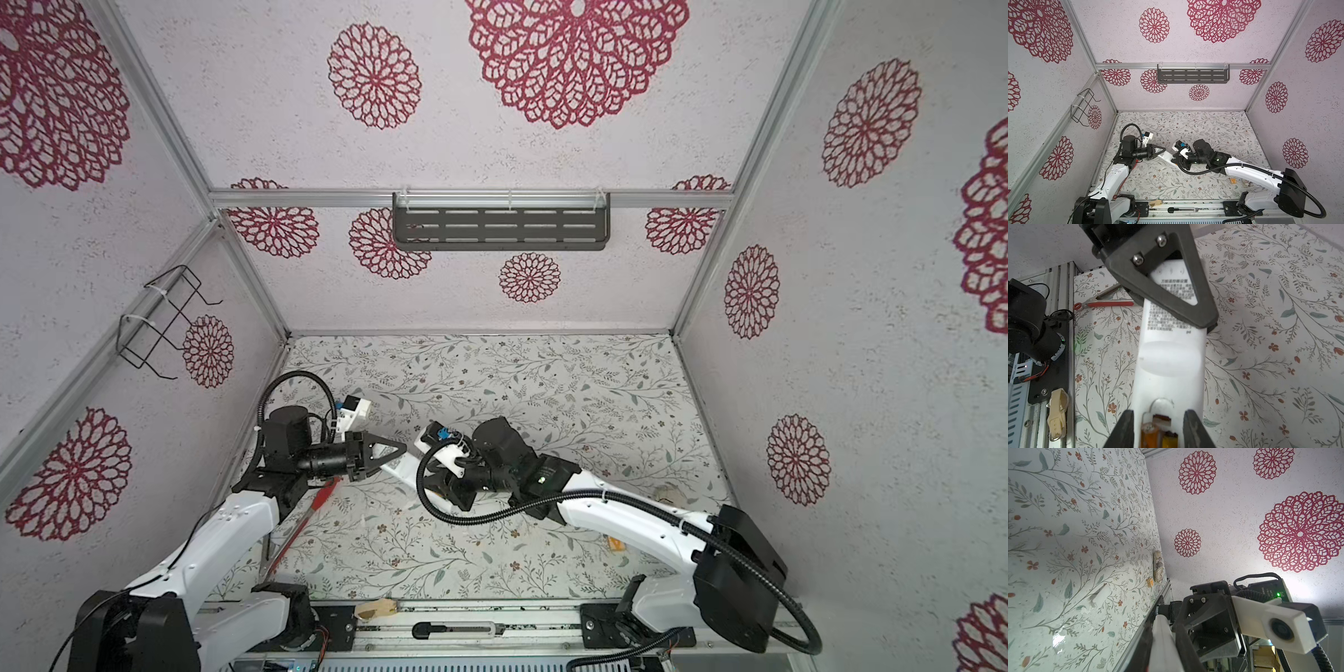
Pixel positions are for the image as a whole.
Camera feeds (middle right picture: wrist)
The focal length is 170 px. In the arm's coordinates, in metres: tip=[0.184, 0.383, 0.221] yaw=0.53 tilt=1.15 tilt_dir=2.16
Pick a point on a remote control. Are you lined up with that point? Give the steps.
Remote control: at (1170, 356)
Where the gripper would land if it went straight down: (1160, 423)
Offset right in the picture ≈ 0.010 m
Offset up in the picture ≈ 0.035 m
Picture right, in the arm's axes = (cos(yaw), sin(yaw)) = (cos(0.53), sin(0.53)) = (0.863, 0.506)
Picture up, in the arm's axes = (-sin(yaw), cos(yaw)) = (-0.506, 0.863)
Move = offset right × picture right + offset up × picture up = 0.010 × (0.863, 0.506) + 0.035 × (-0.506, 0.863) = (-0.009, 0.035) m
Target = tip + move = (0.184, 0.383) + (-0.009, 0.035) = (0.175, 0.418) m
Length of the move = √((-0.009)² + 0.035²) = 0.036 m
Lined up (within 0.02 m)? 0.036 ≥ 0.02, so no
